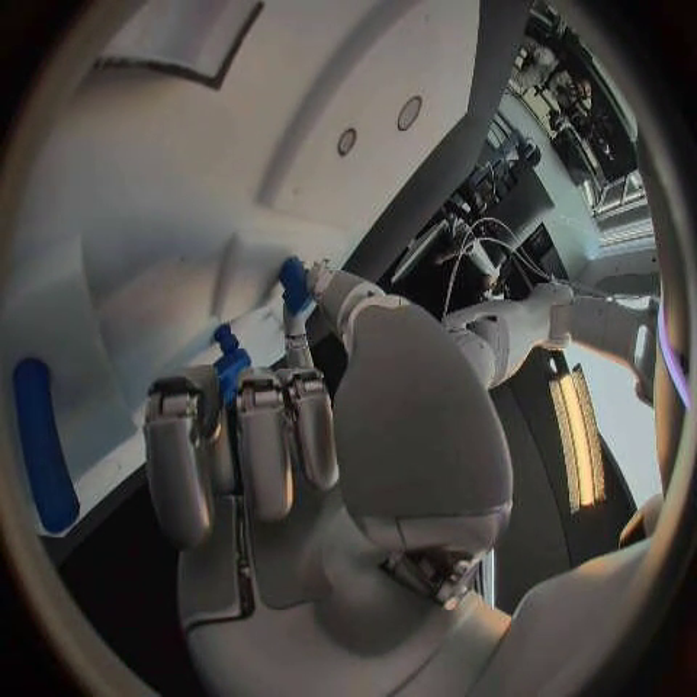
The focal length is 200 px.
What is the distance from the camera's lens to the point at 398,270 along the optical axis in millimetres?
1496

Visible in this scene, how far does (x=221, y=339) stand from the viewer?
0.125 m

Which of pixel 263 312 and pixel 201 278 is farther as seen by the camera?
pixel 263 312

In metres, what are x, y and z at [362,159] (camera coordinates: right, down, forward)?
(0.012, -0.092, 0.097)

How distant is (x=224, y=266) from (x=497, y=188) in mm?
1454

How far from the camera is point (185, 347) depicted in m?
0.103

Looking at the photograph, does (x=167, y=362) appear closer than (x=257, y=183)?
No

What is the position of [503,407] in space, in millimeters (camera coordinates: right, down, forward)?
(1929, 553, 1874)

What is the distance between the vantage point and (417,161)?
0.486 ft

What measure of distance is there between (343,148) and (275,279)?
0.267 feet

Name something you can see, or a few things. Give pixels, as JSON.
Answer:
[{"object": "small blue peg", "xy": [228, 362]}, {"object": "blue bar", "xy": [41, 443]}]

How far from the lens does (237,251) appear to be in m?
0.084

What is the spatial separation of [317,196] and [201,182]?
2.57 inches

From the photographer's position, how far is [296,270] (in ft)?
0.392

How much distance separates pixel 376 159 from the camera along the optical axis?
0.346ft

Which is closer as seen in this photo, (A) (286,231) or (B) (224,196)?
(B) (224,196)

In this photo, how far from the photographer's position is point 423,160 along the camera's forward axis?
15.3 cm

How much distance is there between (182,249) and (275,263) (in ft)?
0.207
